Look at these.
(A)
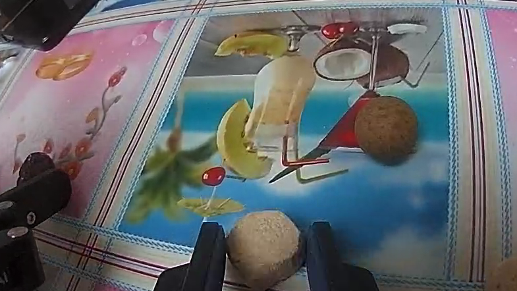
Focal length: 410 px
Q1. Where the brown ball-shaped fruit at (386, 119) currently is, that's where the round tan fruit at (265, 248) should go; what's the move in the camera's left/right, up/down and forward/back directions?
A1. Right 39 mm, up 38 mm and forward 10 mm.

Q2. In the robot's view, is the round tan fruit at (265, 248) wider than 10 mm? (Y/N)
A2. Y.

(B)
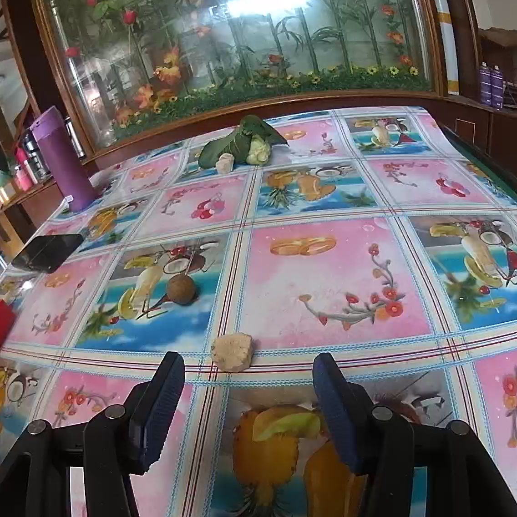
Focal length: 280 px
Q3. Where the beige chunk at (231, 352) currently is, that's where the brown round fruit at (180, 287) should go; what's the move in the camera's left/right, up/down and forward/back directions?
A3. Right 38 mm, down 36 mm and back 43 mm.

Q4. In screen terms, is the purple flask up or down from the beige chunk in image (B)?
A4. Up.

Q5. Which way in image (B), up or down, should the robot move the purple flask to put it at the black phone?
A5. Down.

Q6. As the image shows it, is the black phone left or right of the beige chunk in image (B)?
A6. Left.

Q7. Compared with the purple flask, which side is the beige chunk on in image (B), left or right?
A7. Right.

